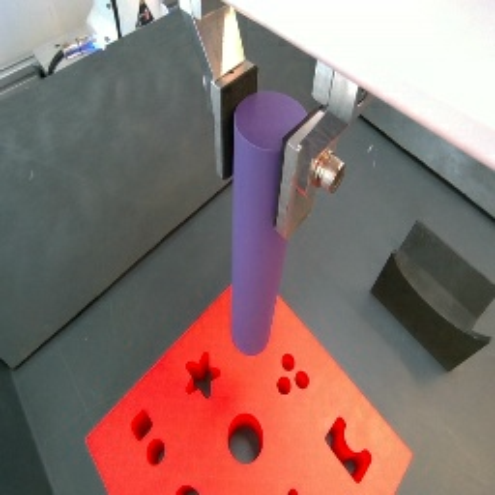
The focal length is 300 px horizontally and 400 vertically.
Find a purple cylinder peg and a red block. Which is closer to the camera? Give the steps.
Purple cylinder peg: pixel (258, 225), depth ≈ 15.7 cm
Red block: pixel (242, 418), depth ≈ 31.5 cm
Compare the depths: 15.7 < 31.5
Closer to the camera: purple cylinder peg
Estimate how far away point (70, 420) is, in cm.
34.6
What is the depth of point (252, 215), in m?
0.15
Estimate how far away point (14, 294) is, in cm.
35.9
